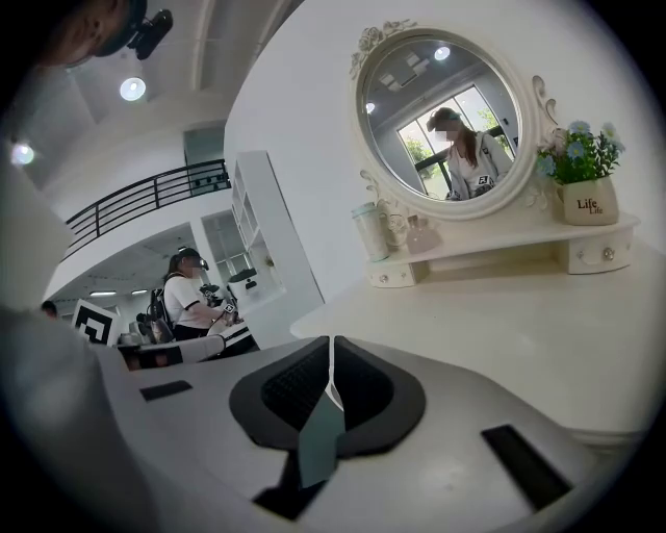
distance from point 444,305 to point 221,338 (cm) = 40.1
camera range gap point 293,134 over point 460,161 (cm) = 45.5
foreground pick, point 299,228 vs point 378,120 = point 378,120
viewer distance to point 261,148 (cm) = 113.5
measured depth of point 444,305 (cm) = 29.0
range point 299,228 to point 460,161 (cm) = 100.0
point 221,338 distance from lens (cm) = 16.4
true distance point 293,134 to point 261,148 (cm) = 60.5
